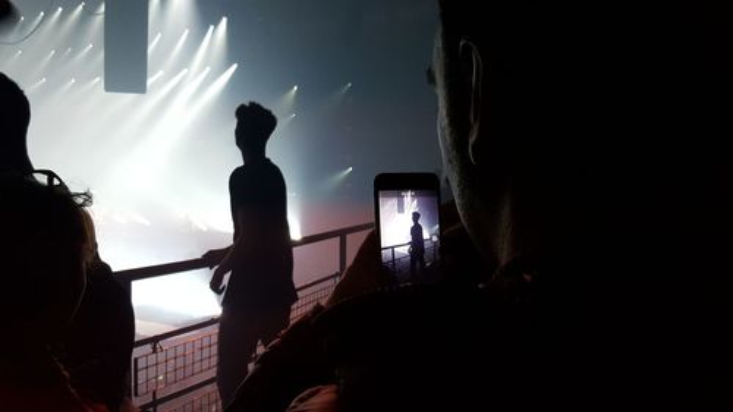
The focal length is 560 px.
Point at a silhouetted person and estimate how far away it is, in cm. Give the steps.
Location: (254, 252)
Opposite edges: (225, 402), (263, 109)
Size in pixels = sqrt((263 - 225)^2 + (402 - 109)^2) = 295 px
Actual size ≈ 135.0 cm
Distance from the camera = focal length * actual size / size in pixels = 560 * 135.0 / 295 = 256.3 cm
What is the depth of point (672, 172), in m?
0.832
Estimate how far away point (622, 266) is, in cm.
82.3
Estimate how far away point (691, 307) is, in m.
0.801
